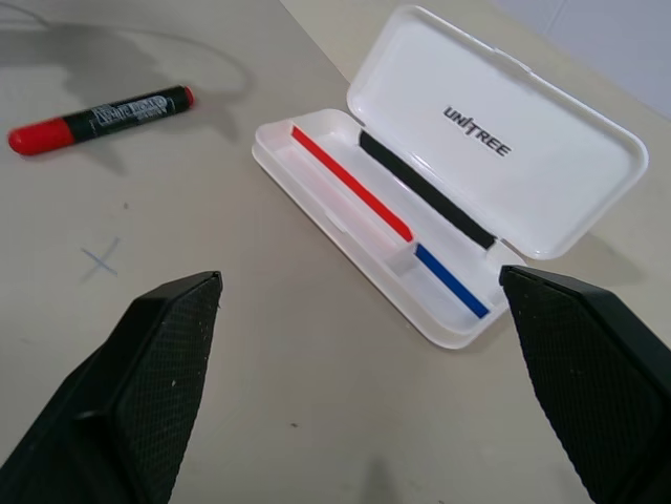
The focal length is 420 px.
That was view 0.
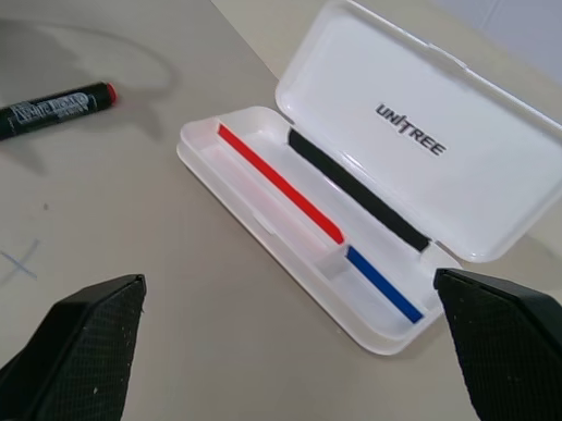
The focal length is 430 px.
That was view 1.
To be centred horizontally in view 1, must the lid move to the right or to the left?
Left.
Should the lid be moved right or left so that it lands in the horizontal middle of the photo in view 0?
Left.
